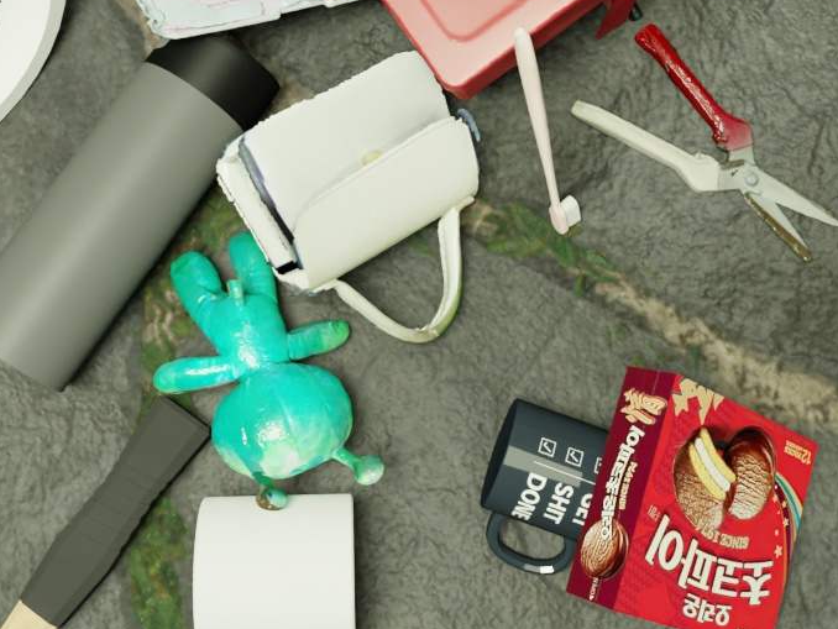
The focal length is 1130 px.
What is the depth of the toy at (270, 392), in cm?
70.8
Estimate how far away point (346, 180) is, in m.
0.69
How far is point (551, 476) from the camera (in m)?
0.67
